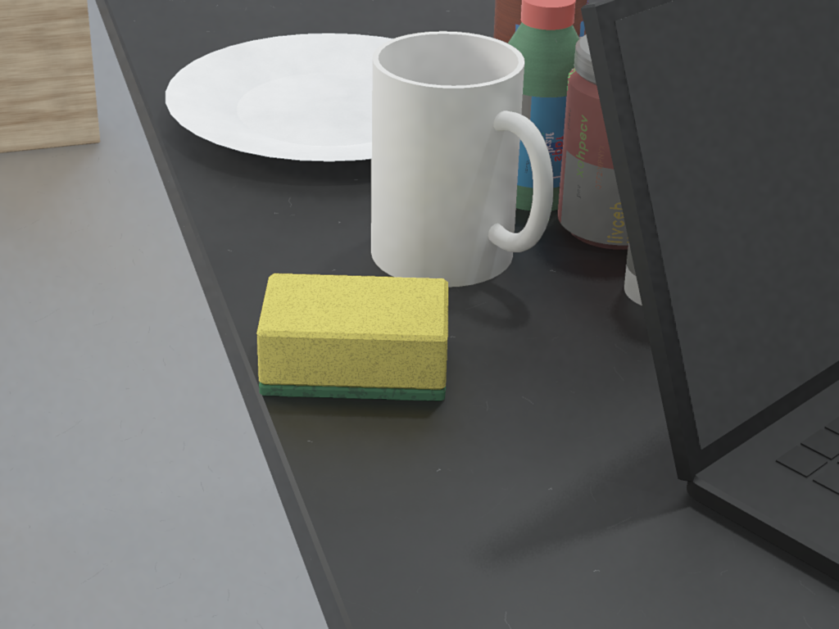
Please work out how wide the sponge at x=353, y=337 is. Use mm. Answer: roughly 88 millimeters
how far away is the mug at x=451, y=158 from the camera in this shot
Use mm. Answer: roughly 784 millimeters
Find the distance between the sponge at x=353, y=337 and the camera. Use mm. Answer: roughly 711 millimeters
